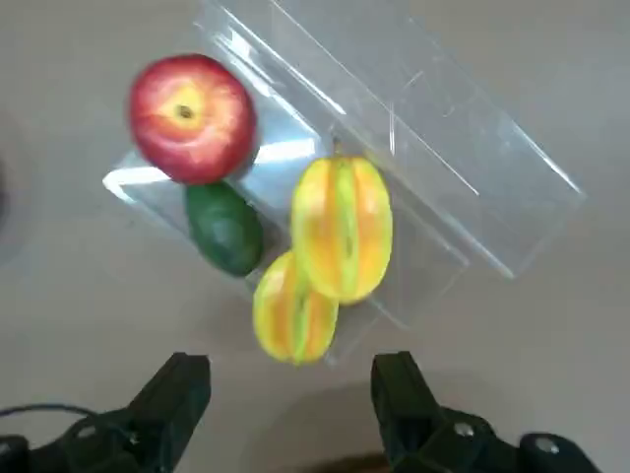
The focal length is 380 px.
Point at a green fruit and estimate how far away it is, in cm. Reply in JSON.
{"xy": [225, 225], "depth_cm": 30.7}
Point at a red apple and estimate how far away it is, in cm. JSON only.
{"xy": [192, 118], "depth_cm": 22.0}
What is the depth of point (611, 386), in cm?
45.4
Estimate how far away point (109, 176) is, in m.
0.373
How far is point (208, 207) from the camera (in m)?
0.307
